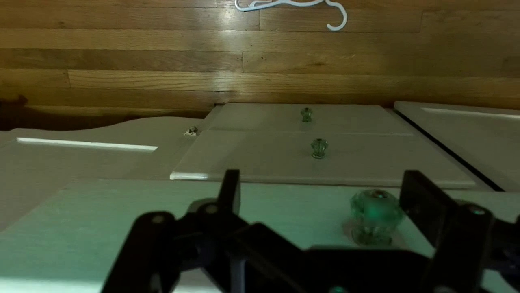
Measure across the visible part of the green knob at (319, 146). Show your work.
Actual span ~ 3.4 cm
Opposite edges: (319, 138), (319, 158)
Apparent span = 158 - 138 = 20 px
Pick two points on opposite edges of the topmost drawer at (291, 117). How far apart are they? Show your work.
Actual span ~ 44.2 cm
Opposite edges: (217, 115), (397, 120)
Apparent span = sqrt((397 - 217)**2 + (120 - 115)**2) = 180 px
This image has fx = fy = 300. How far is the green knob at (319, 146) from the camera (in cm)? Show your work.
Depth = focal length * actual span / apparent span = 300 * 3.4 / 20 = 51.0 cm
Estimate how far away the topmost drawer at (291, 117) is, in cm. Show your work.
Depth = focal length * actual span / apparent span = 300 * 44.2 / 180 = 73.7 cm
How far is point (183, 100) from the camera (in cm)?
92.7
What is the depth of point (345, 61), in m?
0.85
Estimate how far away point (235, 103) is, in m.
0.87
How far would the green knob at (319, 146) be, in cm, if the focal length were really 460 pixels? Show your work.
Depth = focal length * actual span / apparent span = 460 * 3.4 / 20 = 78.2 cm
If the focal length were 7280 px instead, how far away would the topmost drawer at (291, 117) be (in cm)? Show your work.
Depth = focal length * actual span / apparent span = 7280 * 44.2 / 180 = 1787.6 cm
